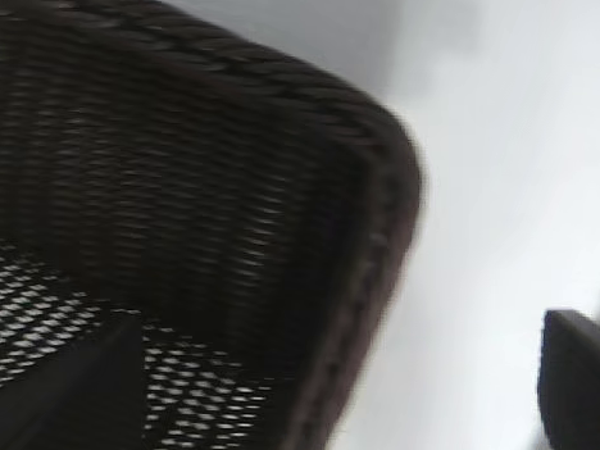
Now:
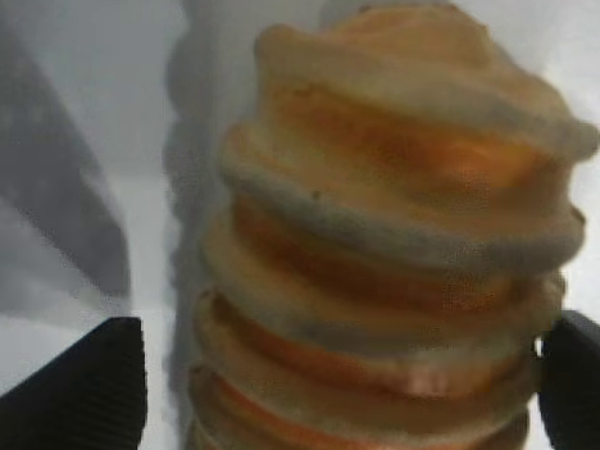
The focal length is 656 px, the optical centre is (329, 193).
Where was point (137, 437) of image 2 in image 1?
on the gripper
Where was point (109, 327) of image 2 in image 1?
on the gripper
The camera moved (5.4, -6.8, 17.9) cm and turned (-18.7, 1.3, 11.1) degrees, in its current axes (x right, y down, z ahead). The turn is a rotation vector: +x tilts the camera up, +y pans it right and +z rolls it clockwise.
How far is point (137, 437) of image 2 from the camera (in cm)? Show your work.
Same point in image 1: it moves with the camera, so can't triangulate
Depth ~ 11.6 cm
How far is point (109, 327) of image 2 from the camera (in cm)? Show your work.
Same point in image 1: it moves with the camera, so can't triangulate
Depth ~ 11.1 cm
